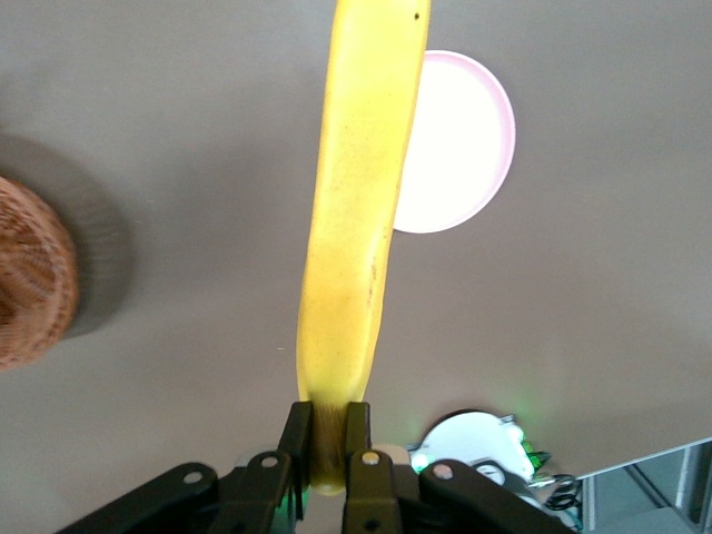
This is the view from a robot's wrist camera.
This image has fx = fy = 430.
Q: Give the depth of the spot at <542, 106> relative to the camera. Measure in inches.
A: Looks like 19.5 in.
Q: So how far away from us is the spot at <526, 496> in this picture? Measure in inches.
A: It's 22.1 in away.
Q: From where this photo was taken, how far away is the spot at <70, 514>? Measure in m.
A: The depth is 0.652 m.
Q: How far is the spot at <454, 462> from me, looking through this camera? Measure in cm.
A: Maybe 11.2 cm.
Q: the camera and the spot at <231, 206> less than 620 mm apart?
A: yes
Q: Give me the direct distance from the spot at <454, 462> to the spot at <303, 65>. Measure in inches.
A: roughly 17.0 in
